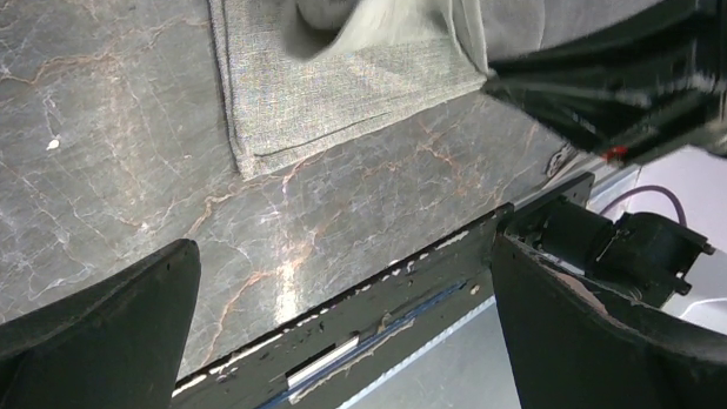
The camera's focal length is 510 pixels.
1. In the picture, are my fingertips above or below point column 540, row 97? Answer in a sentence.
In the picture, the fingertips are below point column 540, row 97.
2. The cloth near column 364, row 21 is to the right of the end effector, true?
Yes.
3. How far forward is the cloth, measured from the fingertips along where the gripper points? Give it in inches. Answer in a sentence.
Only counting the approach direction, the cloth is forward of the fingertip plane by 6.6 inches.
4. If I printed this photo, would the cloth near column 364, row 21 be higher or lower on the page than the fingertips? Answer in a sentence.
The cloth near column 364, row 21 is higher in the photo.
